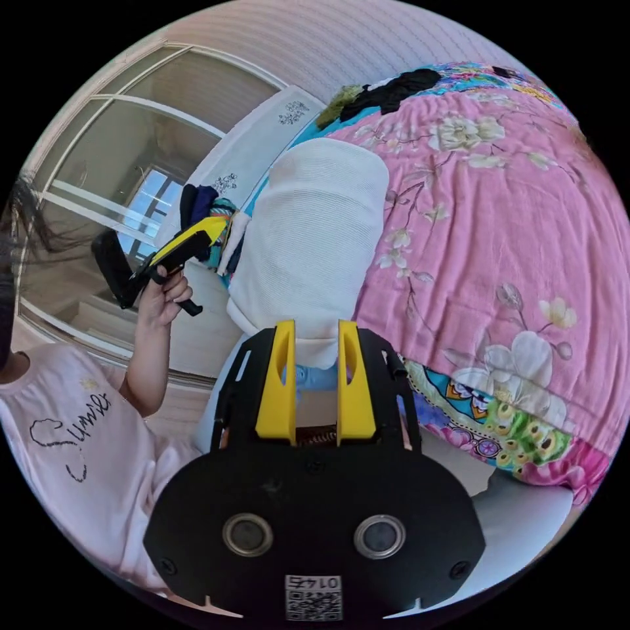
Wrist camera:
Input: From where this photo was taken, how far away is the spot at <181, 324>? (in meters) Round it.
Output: 1.2 meters
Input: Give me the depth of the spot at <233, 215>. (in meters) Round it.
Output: 0.7 meters
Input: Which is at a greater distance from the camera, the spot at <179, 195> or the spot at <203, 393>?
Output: the spot at <203, 393>
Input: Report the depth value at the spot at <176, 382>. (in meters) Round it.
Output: 1.3 meters
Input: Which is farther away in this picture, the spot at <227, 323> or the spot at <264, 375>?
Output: the spot at <227, 323>
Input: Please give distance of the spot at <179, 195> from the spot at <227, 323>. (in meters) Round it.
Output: 1.1 meters
